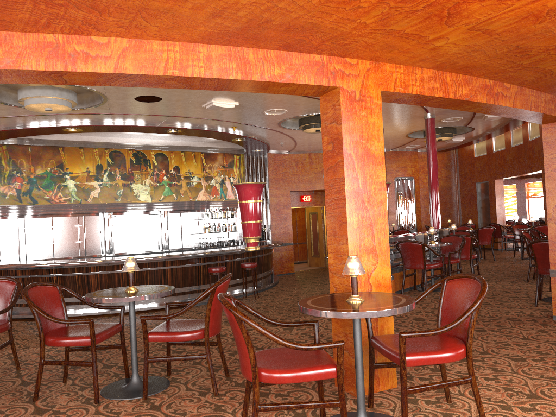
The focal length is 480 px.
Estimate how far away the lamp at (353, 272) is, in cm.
267.4
